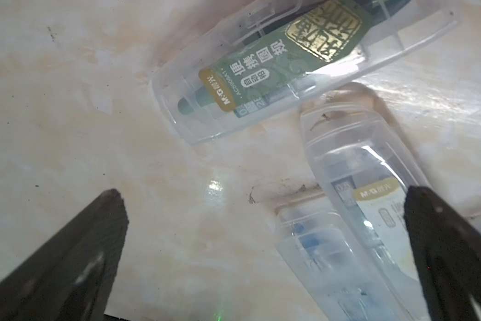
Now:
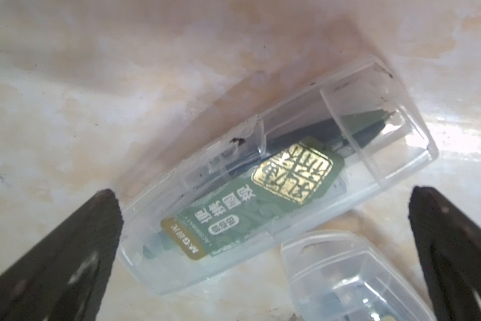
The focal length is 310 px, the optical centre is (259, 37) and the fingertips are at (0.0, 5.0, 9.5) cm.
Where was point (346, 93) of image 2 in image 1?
out of view
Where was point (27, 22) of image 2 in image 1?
out of view
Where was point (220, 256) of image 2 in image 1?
[248, 111]
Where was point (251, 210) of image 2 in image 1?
[281, 64]
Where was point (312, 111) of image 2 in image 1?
out of view
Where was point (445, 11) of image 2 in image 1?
out of view
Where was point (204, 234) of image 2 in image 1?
[237, 86]
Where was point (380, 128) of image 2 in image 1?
out of view
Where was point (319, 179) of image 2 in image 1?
[348, 37]
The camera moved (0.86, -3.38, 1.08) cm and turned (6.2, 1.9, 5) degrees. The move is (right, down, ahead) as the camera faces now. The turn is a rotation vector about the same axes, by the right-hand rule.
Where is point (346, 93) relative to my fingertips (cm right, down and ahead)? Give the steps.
Same point in image 1: out of view, so can't triangulate
Depth ≈ 10.9 cm
Right of the camera ≈ 3.1 cm
Down from the camera ≈ 1.8 cm
From the fingertips = (right, down, depth) − fingertips = (3.1, 1.8, 10.9) − (0.0, 5.0, 9.5) = (3.1, -3.2, 1.4) cm
Between the fingers? no
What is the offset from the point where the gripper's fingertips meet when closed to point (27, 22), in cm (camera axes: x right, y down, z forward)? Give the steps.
Same point in image 1: out of view, so can't triangulate
Depth ≈ 11.5 cm
Right of the camera = (x − centre x) × depth ÷ focal length = (27 − 259) × 11.5 ÷ 310 = -8.6 cm
Down from the camera = (y − centre y) × depth ÷ focal length = (22 − 37) × 11.5 ÷ 310 = -0.6 cm
From the fingertips = (right, down, depth) − fingertips = (-8.6, -0.6, 11.5) − (0.0, 5.0, 9.5) = (-8.6, -5.6, 2.0) cm
Between the fingers? no
